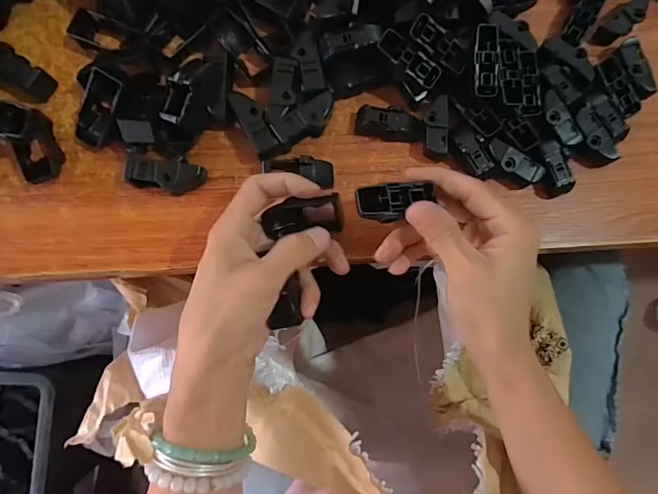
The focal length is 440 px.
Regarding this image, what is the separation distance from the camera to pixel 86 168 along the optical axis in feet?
1.060

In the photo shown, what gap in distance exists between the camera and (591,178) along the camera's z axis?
1.068 feet

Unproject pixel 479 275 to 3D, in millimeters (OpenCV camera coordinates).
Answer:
(83, 16, 237)

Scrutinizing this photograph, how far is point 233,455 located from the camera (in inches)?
10.88

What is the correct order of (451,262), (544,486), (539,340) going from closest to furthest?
(451,262), (544,486), (539,340)

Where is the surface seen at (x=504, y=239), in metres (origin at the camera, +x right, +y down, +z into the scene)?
(0.098, -0.004, 0.240)

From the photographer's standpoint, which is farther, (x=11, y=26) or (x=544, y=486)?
(x=11, y=26)

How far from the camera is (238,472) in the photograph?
11.00 inches

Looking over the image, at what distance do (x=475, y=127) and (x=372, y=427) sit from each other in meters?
0.317

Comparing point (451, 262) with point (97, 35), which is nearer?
point (451, 262)

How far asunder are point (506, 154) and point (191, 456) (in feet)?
0.923

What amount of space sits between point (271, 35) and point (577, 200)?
26.2cm

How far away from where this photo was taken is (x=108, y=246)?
1.045 feet

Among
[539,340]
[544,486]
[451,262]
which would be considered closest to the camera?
[451,262]

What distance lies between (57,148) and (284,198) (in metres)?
0.166

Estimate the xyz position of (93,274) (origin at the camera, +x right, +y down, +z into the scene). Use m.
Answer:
(-0.159, 0.019, 0.315)

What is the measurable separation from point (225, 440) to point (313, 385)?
21.8 centimetres

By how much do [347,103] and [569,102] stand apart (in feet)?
0.538

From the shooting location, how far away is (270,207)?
0.282m

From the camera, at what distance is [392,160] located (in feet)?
1.073

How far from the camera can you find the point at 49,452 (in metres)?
0.573

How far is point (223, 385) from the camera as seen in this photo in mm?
261

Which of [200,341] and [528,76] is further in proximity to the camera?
[528,76]
